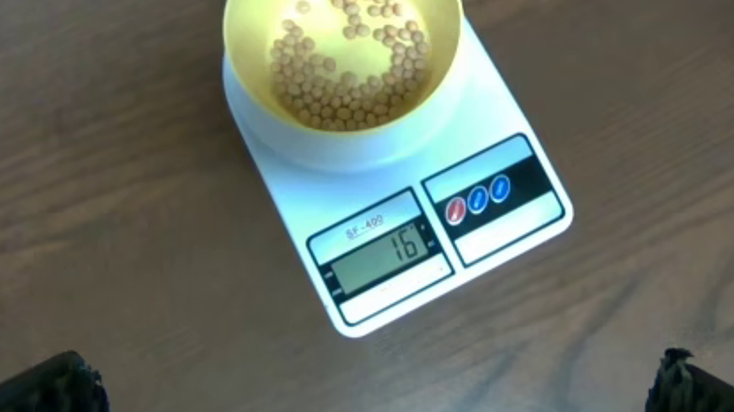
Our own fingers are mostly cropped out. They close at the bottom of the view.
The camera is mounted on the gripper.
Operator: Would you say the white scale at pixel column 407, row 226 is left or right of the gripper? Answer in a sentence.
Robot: Compared with the jaws, the white scale at pixel column 407, row 226 is off to the right.
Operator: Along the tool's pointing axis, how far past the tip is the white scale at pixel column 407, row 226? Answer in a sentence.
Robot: Depth-wise, along the approach, the white scale at pixel column 407, row 226 lies in front of the fingers by 21.4 centimeters.
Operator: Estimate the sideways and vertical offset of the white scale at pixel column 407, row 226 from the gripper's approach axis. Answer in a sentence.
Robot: The in-plane displacement from the gripper axis to the white scale at pixel column 407, row 226 amounts to 1.6 centimeters to the right and 8.9 centimeters down.
